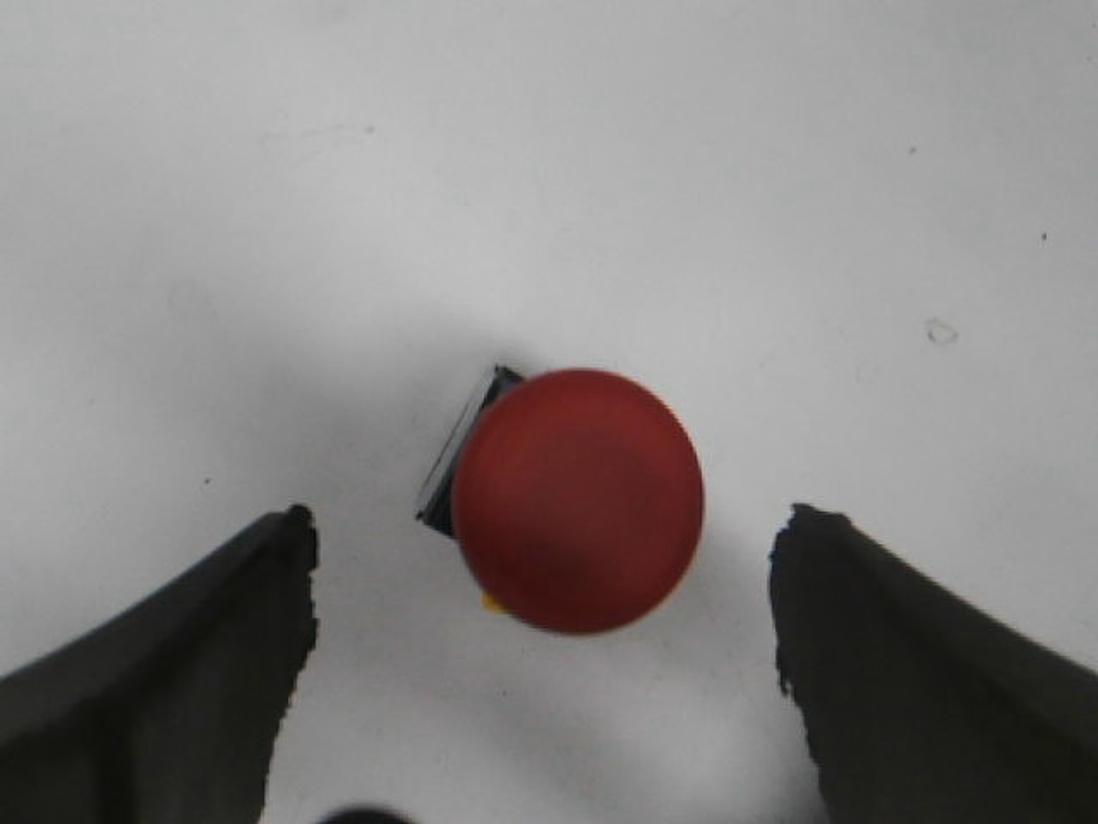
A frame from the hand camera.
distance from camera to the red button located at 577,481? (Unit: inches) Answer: About 4.9 in
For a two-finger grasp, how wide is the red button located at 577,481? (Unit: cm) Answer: About 3.8 cm
